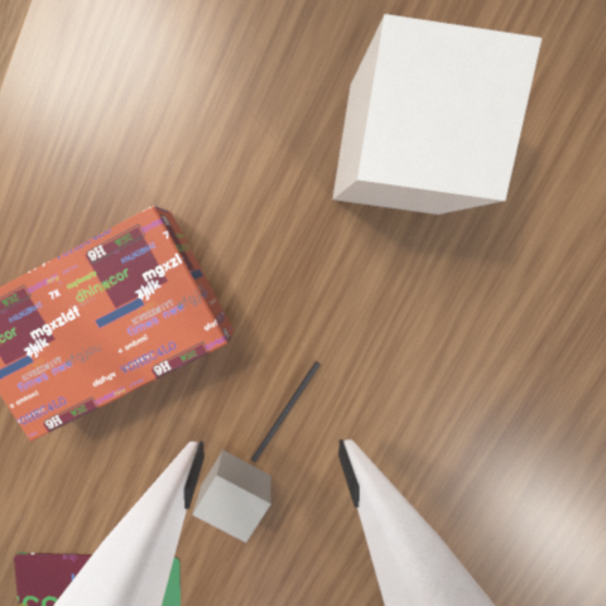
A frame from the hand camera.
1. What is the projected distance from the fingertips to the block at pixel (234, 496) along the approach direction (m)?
0.017 m
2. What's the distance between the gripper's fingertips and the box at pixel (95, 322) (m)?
0.085 m
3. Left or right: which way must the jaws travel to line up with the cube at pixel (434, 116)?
right
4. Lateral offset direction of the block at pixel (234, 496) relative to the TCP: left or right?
left
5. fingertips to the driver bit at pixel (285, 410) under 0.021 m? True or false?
false
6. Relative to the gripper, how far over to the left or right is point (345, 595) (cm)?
right by 3.9 cm
